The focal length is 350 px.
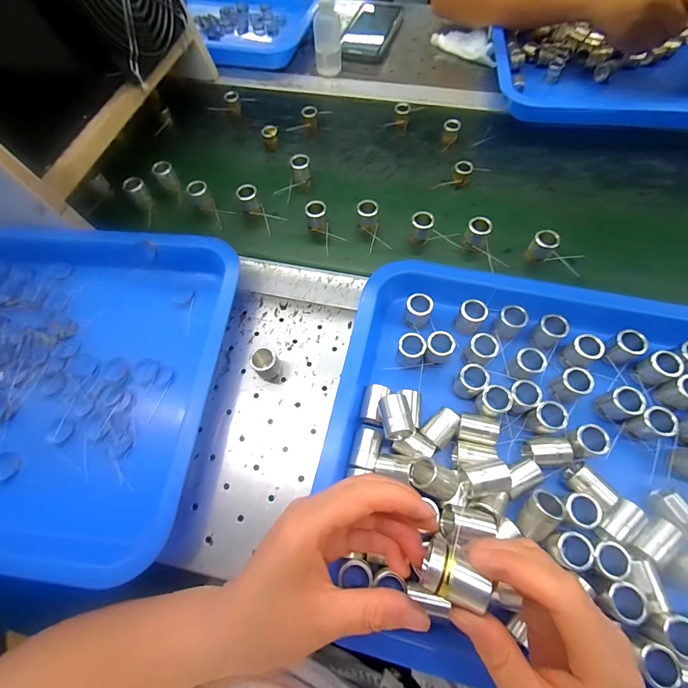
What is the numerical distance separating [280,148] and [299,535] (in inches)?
18.11

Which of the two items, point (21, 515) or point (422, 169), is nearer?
point (21, 515)

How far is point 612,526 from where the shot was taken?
0.837ft

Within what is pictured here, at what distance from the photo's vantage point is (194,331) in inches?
13.72

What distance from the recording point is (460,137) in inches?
17.91

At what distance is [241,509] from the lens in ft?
0.943

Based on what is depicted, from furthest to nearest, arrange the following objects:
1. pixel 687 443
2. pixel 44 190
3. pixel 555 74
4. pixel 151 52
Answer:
1. pixel 555 74
2. pixel 151 52
3. pixel 44 190
4. pixel 687 443

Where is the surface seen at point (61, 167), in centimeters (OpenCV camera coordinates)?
(-28.0, -17.5, 35.2)

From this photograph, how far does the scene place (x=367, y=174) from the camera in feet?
1.451

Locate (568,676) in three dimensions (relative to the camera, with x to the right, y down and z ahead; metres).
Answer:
(0.098, 0.145, 0.155)

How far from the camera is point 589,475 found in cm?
26.3

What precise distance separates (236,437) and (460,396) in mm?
199

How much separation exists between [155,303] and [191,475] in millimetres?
173

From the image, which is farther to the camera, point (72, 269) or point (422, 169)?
point (422, 169)

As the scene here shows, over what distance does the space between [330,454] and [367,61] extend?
22.52 inches

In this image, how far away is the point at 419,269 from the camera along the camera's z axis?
33.3 centimetres

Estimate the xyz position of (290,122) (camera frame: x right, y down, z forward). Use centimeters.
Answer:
(-7.2, -30.1, 48.1)

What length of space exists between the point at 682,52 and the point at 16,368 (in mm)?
916

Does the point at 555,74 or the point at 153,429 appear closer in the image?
the point at 153,429

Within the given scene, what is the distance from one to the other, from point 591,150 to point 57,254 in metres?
0.638

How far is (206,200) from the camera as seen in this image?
0.416 m

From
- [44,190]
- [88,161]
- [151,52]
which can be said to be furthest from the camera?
[151,52]

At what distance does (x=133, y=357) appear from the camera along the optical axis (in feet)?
1.092
